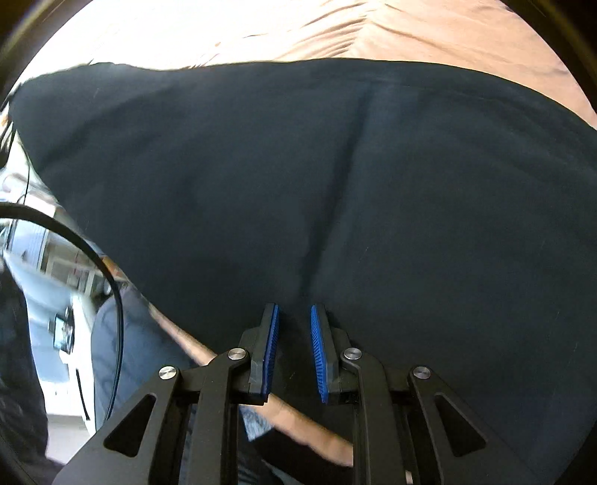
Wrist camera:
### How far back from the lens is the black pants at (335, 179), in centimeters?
About 13.6 centimeters.

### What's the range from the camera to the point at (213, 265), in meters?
It's 0.139 meters away.

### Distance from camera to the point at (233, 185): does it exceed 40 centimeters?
No.

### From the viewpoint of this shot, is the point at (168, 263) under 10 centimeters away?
No.

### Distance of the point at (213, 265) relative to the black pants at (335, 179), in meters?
About 0.092 meters, straight-line.

